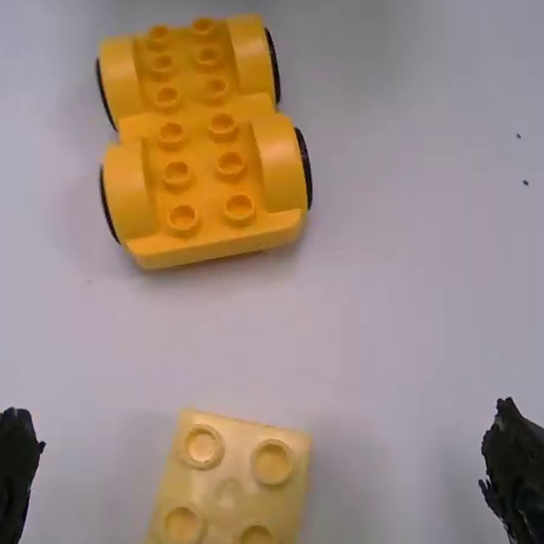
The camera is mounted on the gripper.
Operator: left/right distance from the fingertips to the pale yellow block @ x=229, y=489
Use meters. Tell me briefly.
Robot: Around 0.007 m left.
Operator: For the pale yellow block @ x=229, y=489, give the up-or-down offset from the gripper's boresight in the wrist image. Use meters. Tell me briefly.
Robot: Jog 0.015 m down.
